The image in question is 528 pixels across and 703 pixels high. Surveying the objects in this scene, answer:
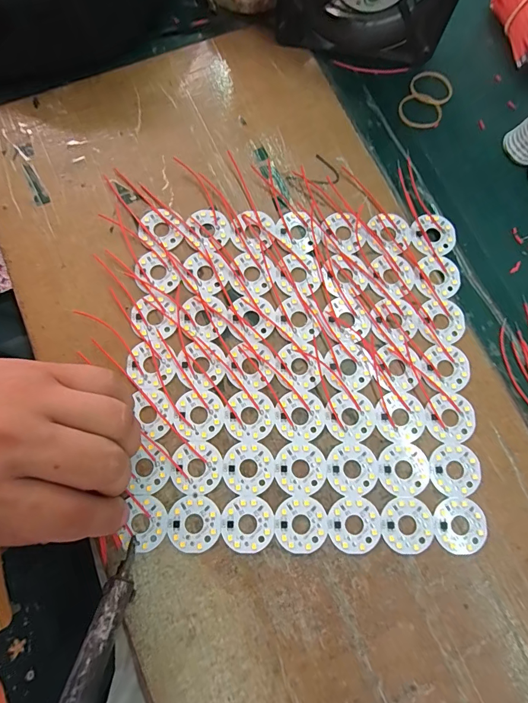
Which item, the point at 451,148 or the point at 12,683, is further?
the point at 451,148

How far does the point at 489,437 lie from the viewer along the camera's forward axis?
22.4 centimetres

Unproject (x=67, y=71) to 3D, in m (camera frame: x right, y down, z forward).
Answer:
(-0.143, -0.204, 0.266)

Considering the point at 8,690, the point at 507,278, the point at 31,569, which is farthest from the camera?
the point at 507,278

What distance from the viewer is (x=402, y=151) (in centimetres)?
26.5

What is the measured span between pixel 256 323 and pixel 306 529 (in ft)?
0.414

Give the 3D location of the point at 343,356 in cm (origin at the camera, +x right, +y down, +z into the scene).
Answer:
(5.0, 0.3, 23.2)

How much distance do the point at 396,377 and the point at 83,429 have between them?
0.177 meters

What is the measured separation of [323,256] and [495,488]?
0.177 metres

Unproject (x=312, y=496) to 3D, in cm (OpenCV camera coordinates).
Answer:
(2.8, 8.5, 21.4)

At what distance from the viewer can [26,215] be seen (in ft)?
0.813

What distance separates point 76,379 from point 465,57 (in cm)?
36.6

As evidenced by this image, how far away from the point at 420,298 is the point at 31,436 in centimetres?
22.9

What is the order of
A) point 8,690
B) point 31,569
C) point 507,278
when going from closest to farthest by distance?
point 8,690 < point 31,569 < point 507,278

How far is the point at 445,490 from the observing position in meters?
0.216

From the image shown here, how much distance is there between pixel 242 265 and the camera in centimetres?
24.3

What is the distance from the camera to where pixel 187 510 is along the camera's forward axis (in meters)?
0.211

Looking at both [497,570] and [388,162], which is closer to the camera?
[497,570]

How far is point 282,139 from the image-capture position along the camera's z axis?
26.5cm

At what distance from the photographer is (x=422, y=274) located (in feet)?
0.801

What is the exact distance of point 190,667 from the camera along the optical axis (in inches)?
7.77

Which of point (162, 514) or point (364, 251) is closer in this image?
point (162, 514)

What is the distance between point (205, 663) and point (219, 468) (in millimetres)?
101
